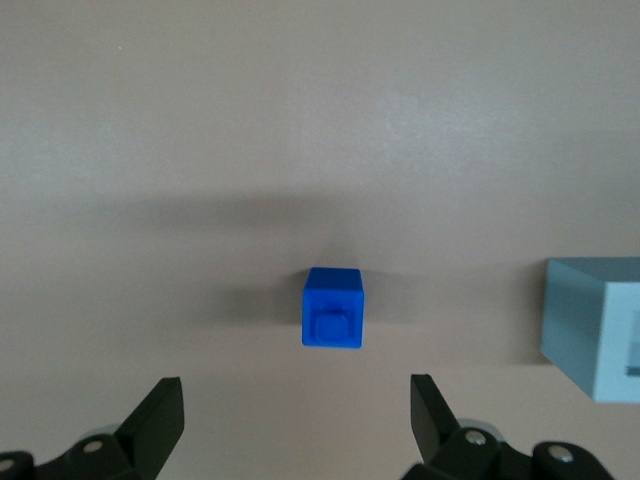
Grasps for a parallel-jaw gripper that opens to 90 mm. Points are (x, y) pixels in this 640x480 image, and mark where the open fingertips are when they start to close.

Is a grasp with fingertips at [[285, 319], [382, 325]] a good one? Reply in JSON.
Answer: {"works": true}

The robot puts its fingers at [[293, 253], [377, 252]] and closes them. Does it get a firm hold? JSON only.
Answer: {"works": false, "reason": "misses"}

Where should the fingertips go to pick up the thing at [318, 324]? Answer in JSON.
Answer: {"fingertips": [[292, 306], [375, 309]]}

